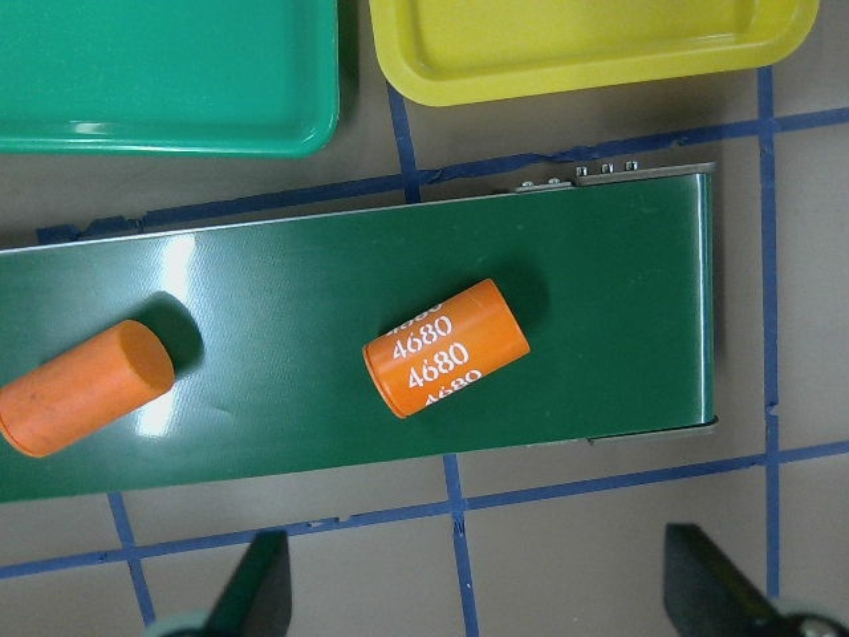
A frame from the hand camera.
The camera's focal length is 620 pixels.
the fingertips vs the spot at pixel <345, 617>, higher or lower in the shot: higher
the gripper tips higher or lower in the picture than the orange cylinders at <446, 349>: lower
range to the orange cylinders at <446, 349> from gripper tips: 7 inches
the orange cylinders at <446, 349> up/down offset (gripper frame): 1 inch up
